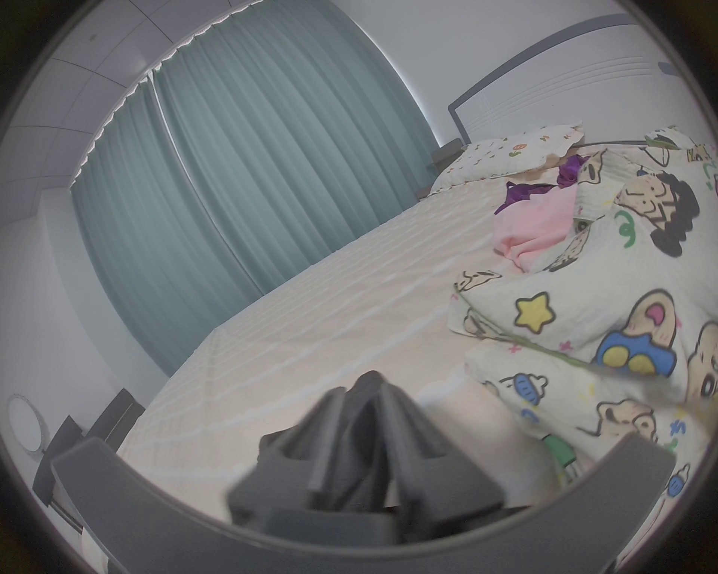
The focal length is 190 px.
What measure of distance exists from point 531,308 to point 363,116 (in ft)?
5.118

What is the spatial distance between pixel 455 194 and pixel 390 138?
89.0 cm

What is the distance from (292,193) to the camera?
1.176m

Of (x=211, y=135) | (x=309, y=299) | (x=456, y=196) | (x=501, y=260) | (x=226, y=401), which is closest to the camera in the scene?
(x=501, y=260)

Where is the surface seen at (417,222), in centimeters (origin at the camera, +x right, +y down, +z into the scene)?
(19.0, -21.1, 59.5)

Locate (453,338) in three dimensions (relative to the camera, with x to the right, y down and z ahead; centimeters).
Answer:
(8.2, 4.4, 15.5)

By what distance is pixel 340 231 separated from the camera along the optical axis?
1305 millimetres

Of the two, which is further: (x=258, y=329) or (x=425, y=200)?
(x=425, y=200)

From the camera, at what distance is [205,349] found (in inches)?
26.08

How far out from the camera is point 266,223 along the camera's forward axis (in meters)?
1.207

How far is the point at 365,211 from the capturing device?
129.5 cm

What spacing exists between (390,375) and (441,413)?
5.8cm

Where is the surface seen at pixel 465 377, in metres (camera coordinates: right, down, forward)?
(0.075, 0.063, 0.119)

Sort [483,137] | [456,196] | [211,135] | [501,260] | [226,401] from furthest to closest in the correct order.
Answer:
[211,135], [483,137], [456,196], [226,401], [501,260]

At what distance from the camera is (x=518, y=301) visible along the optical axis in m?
0.087

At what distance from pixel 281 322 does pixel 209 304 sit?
4.470ft

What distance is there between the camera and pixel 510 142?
20.24 inches

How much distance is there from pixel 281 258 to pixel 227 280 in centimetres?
47.6

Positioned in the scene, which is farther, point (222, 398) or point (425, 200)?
point (425, 200)

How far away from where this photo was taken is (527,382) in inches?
2.96

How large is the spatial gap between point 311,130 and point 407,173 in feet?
2.429

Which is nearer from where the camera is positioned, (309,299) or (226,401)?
(226,401)

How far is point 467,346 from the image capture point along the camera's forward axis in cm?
13.9
